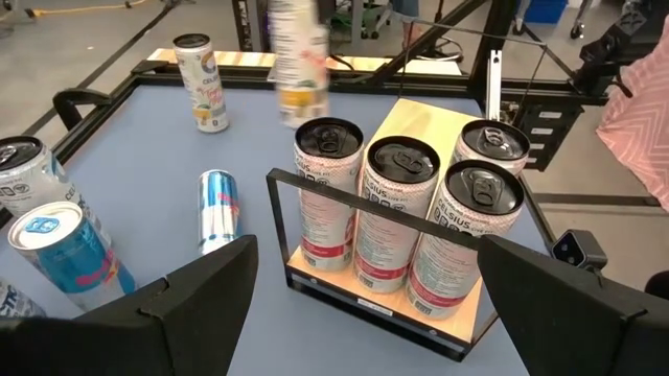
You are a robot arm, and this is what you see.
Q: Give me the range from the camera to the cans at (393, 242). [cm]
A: The camera is 27.8 cm from the cans at (393, 242).
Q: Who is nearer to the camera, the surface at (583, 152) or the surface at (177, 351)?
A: The surface at (177, 351) is the nearer one.
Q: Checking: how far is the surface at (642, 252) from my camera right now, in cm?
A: About 155.1 cm from the camera.
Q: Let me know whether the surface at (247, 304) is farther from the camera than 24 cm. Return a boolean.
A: false
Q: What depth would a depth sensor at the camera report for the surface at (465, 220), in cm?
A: Maybe 22.4 cm.
